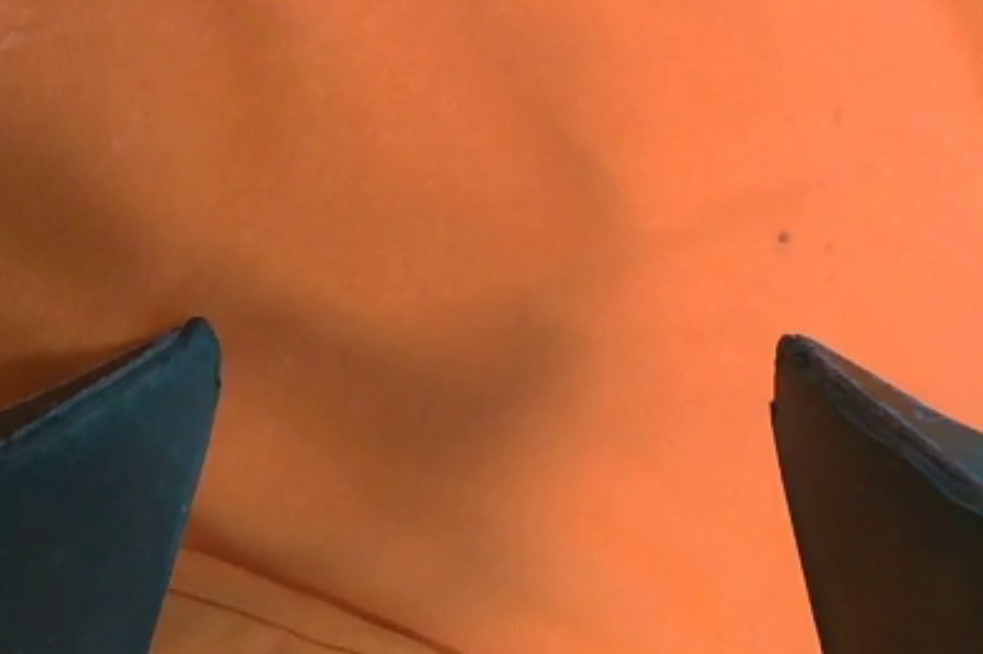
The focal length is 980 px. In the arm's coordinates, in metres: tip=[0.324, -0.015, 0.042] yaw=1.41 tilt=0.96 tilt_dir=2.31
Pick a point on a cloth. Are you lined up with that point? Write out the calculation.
Cloth: at (495, 18)
Going straight down, the gripper lands at: (385, 314)
Error right in the picture ~ 0.024 m
Error up in the picture ~ 0.051 m
Picture right, in the arm's axes = (cos(yaw), sin(yaw)) = (cos(1.41), sin(1.41)) = (0.160, 0.987)
Picture up, in the arm's axes = (-sin(yaw), cos(yaw)) = (-0.987, 0.160)
Move = error right * picture right + error up * picture up = 0.024 * (0.160, 0.987) + 0.051 * (-0.987, 0.160) = (-0.046, 0.032) m
Goal = tip + move = (0.324, -0.015) + (-0.046, 0.032) = (0.278, 0.017) m
Distance to move = sqrt((-0.046)**2 + 0.032**2) = 0.056 m
Lined up (within 0.02 m)? 0.056 >= 0.02, so no
